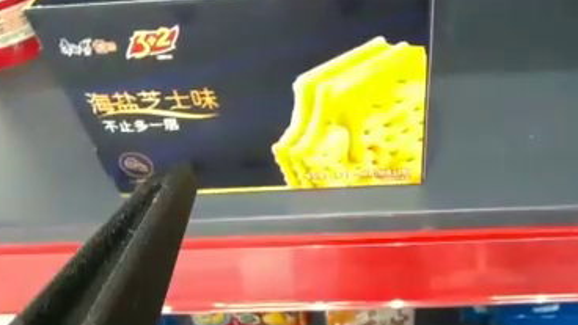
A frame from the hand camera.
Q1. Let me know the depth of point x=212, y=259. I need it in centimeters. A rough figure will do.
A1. 26 cm

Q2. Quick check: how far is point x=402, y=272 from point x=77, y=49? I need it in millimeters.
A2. 176 mm

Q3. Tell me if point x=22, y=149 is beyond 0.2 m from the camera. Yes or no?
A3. Yes

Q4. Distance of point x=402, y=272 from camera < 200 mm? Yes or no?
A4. No

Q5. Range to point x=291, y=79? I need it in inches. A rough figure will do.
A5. 9 in

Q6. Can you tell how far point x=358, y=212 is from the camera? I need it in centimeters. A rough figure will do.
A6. 25 cm

